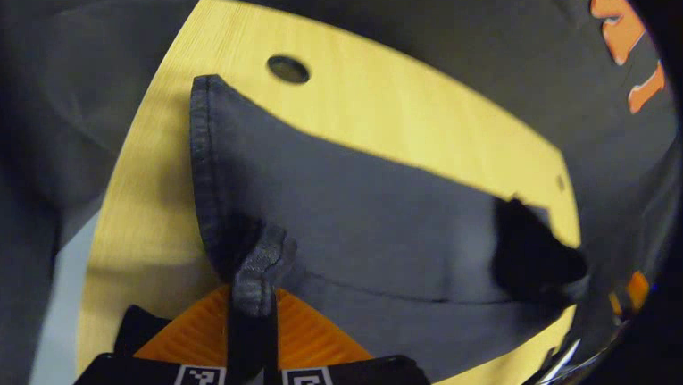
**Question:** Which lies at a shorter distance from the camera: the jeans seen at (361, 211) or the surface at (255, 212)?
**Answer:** surface at (255, 212)

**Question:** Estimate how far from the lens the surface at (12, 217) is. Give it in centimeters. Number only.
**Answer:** 26.7

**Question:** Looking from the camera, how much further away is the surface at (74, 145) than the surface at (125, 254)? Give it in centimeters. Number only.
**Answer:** 30.5

